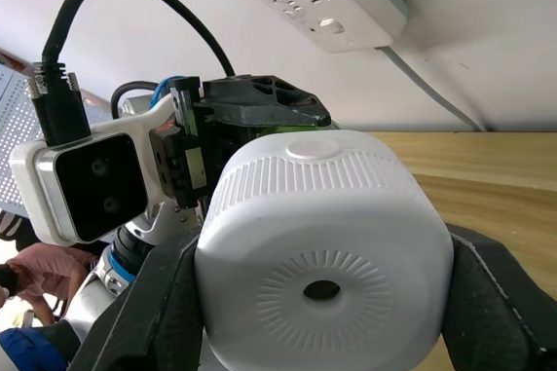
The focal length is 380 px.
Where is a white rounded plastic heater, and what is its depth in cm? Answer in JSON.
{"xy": [324, 256], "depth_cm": 8.0}
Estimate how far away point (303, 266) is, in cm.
8.1
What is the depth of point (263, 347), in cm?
9.1
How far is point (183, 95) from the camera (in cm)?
16.1
